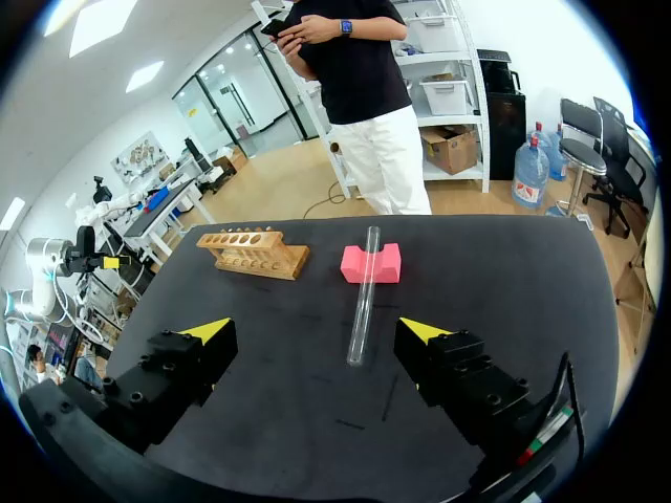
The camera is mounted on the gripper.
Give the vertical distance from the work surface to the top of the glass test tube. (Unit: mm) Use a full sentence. The top of the glass test tube is 33 millimeters above the work surface.
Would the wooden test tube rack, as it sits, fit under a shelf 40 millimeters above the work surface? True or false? False.
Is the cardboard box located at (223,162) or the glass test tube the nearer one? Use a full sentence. Of the cardboard box located at (223,162) and the glass test tube, the shallower in depth is the glass test tube.
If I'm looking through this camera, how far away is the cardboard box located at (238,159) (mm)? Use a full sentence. The distance from the camera to the cardboard box located at (238,159) is 3768 millimeters.
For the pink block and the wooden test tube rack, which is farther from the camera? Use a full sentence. Of the pair the pink block and the wooden test tube rack, the one farther out is the wooden test tube rack.
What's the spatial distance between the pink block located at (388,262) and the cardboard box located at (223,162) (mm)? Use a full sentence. From the pink block located at (388,262) to the cardboard box located at (223,162) it is 4102 millimeters.
